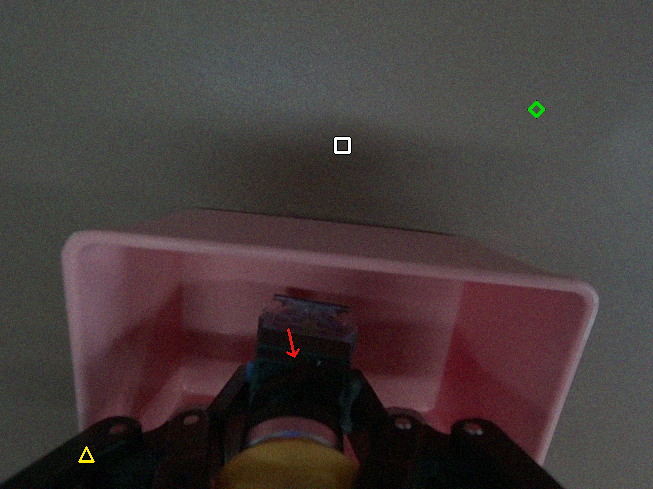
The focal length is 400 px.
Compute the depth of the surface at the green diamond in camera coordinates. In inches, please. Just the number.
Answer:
6
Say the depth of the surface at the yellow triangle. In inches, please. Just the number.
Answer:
4
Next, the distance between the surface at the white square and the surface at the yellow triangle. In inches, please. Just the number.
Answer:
5
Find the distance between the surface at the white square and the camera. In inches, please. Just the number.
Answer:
6
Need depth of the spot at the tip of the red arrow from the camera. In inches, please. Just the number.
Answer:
5
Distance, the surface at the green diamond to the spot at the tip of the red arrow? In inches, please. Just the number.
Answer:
5
